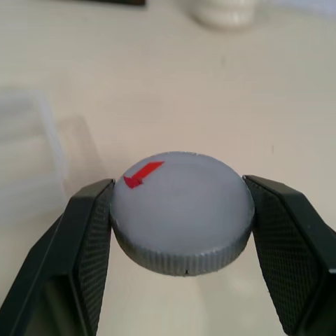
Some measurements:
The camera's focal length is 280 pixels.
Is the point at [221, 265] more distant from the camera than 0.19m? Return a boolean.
false

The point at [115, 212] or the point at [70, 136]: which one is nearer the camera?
the point at [115, 212]

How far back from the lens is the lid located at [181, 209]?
about 0.087m

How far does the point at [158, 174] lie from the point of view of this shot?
about 0.099m

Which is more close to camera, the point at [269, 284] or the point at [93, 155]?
the point at [269, 284]

